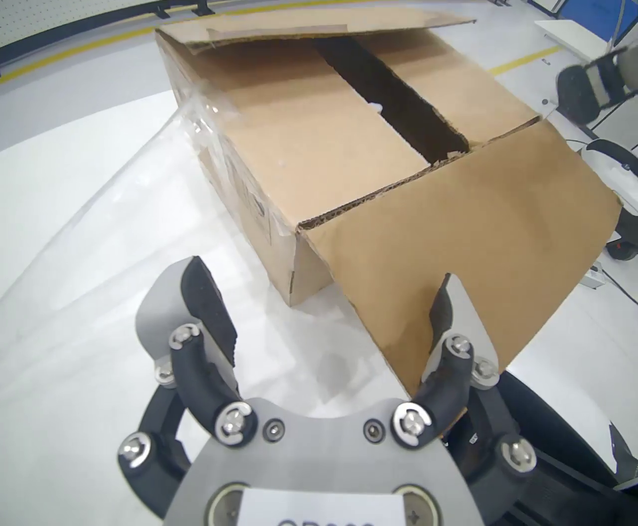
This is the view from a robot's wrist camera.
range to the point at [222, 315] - 4.2 in
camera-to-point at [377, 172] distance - 5.9 in
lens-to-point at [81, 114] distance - 43.1 in
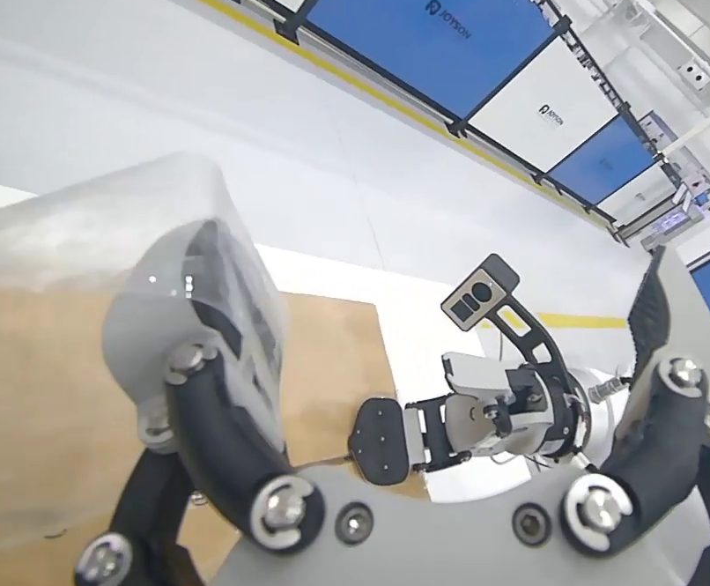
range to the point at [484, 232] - 99.3 in
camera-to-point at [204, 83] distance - 63.7 in
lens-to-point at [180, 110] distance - 58.2 in
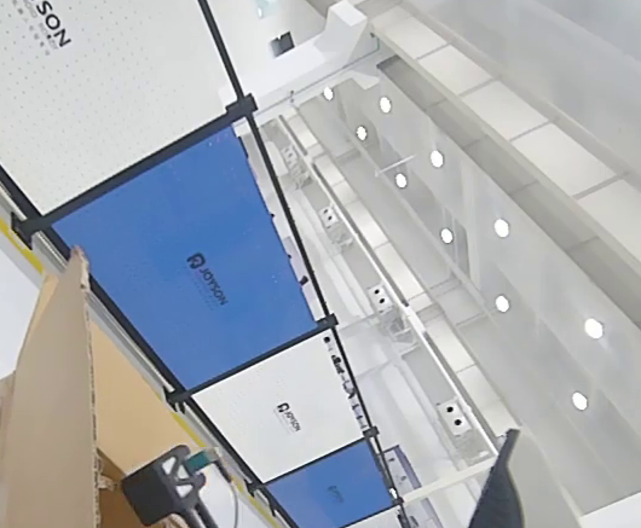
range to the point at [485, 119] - 261.2 in
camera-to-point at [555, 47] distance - 241.4 in
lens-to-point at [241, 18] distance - 314.5 in
